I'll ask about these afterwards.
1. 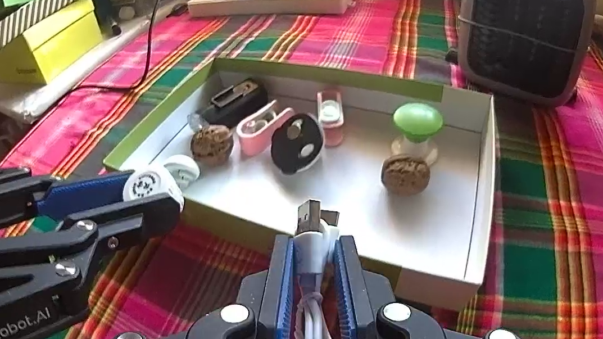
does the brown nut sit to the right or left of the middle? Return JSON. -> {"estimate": "left"}
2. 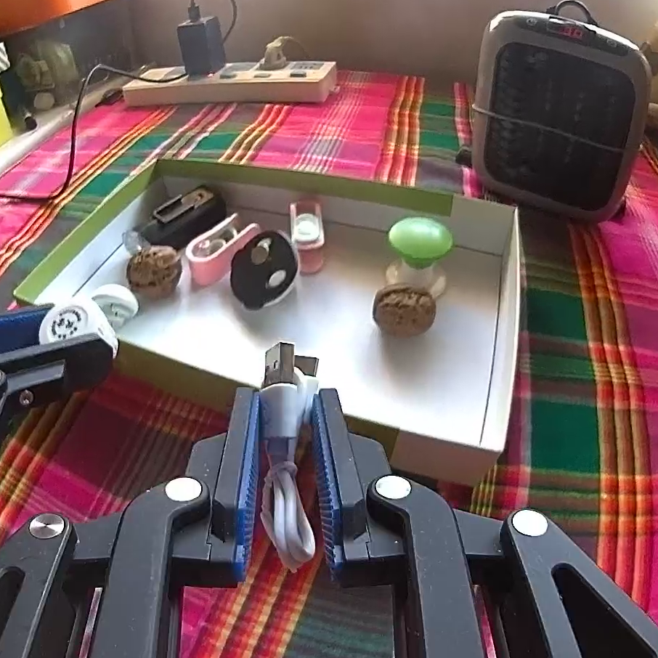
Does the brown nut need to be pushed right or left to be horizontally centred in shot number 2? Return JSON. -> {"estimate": "right"}
